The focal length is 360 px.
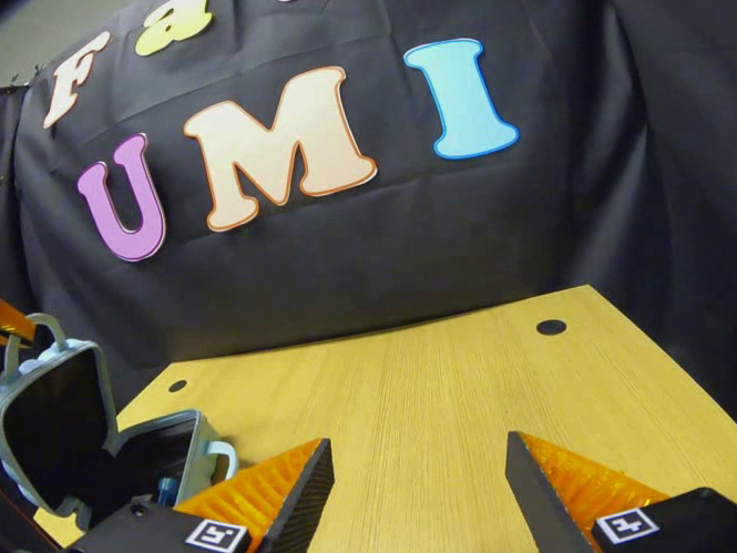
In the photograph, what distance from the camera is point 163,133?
0.667m

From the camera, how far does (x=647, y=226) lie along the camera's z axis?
623 millimetres

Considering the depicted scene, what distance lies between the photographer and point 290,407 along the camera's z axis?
0.599 m

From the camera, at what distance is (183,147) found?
679 mm

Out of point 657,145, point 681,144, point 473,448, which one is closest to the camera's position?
point 473,448

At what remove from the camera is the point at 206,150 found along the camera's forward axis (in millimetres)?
683

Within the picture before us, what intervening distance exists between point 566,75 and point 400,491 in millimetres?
901

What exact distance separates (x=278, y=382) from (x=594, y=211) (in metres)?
0.808

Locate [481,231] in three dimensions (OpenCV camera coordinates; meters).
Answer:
(0.230, -0.108, 0.690)

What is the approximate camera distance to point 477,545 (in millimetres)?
244

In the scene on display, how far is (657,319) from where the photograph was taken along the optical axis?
2.240ft

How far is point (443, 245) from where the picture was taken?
70.8 cm

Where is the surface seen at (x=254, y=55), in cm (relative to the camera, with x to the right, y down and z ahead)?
(-27.8, -56.5, 61.9)

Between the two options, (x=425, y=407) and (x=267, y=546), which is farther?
(x=425, y=407)

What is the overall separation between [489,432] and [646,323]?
0.639 metres

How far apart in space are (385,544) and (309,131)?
2.561 feet

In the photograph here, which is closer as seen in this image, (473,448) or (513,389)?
(473,448)
